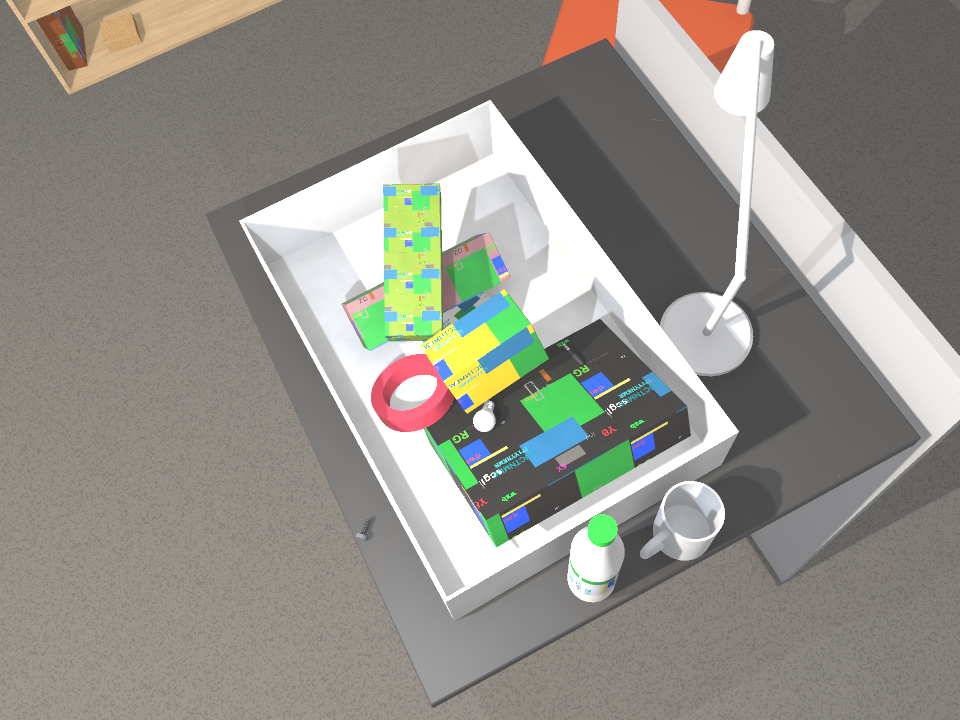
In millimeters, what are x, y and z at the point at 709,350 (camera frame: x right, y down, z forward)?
(314, -13, 1266)

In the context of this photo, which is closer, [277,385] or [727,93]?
[727,93]

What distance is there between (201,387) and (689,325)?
1.42m

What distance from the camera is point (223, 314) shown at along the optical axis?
2.39m

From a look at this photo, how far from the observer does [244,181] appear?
2.57m

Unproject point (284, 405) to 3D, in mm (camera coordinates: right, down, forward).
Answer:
(-479, 112, 2271)

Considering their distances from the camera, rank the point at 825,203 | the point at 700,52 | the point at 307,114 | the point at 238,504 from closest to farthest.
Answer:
the point at 825,203 → the point at 700,52 → the point at 238,504 → the point at 307,114

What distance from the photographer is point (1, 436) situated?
227.9 centimetres

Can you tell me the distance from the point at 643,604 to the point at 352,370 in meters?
1.03

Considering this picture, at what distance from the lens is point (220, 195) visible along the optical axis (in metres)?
2.56

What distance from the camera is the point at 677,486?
1109mm

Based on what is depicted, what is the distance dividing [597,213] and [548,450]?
44.1 centimetres

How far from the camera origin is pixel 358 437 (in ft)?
3.71

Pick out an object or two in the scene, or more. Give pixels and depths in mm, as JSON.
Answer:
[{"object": "bulb", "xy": [485, 417], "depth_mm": 1143}]

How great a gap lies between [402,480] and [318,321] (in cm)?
27.5

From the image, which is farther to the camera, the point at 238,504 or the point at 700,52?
the point at 238,504

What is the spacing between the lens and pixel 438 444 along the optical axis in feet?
3.83

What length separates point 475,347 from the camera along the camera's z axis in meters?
1.11
